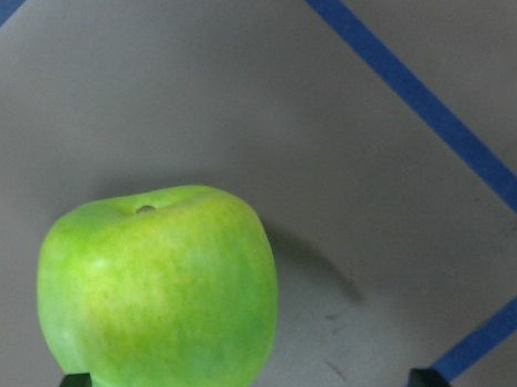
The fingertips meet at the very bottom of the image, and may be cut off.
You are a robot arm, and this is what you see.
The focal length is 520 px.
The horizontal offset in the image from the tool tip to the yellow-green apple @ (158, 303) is 1 in left.
